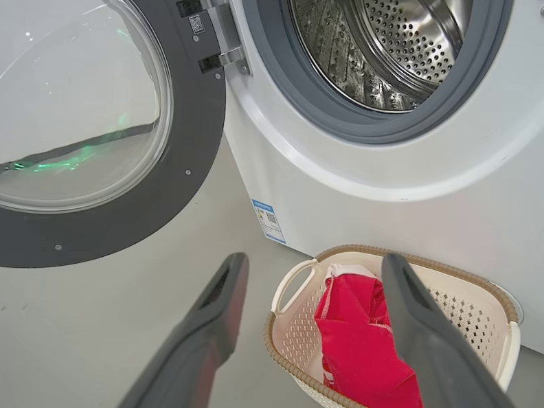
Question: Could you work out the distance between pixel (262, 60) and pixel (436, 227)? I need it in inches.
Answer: 12.6 inches

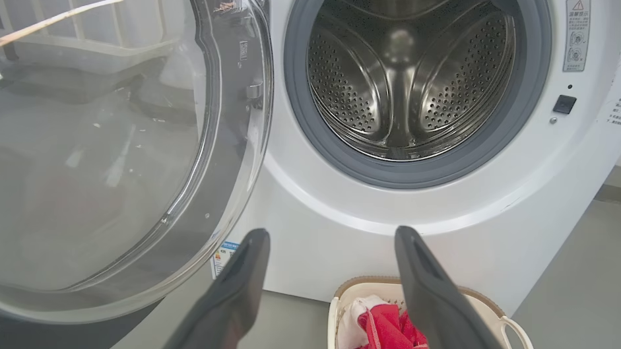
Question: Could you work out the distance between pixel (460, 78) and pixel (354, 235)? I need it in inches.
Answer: 15.4 inches

